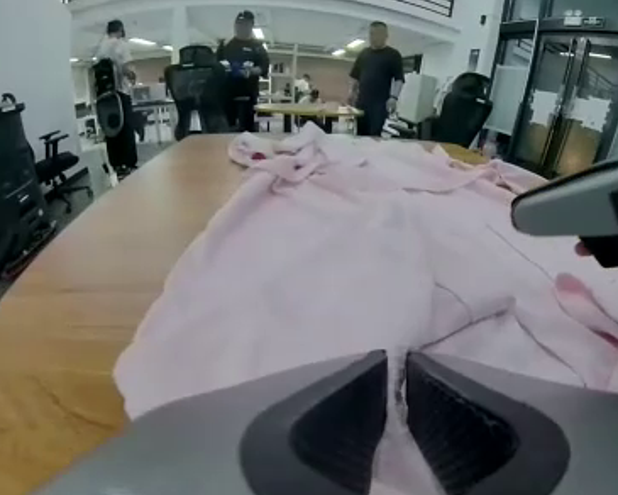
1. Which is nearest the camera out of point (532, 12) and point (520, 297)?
point (520, 297)
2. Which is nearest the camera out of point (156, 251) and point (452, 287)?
point (452, 287)
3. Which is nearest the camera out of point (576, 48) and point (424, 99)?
point (576, 48)
